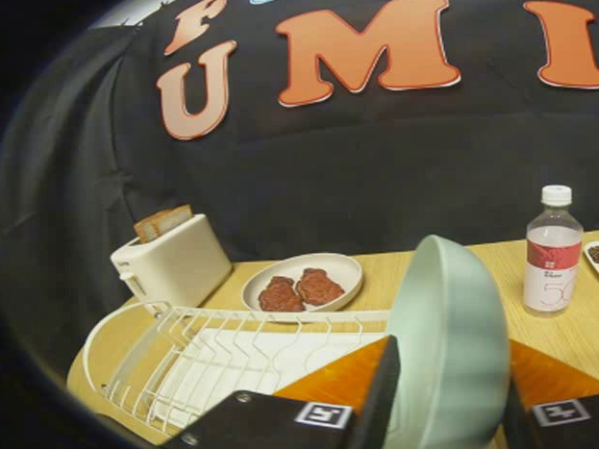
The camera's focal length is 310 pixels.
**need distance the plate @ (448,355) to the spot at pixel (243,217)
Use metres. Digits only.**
0.733

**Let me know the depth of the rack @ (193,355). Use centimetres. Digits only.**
39.3

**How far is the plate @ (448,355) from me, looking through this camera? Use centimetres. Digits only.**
7.9

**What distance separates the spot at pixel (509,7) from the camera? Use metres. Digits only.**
0.362

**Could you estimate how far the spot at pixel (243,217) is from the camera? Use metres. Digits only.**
0.786

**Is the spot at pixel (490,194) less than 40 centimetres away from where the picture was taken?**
no

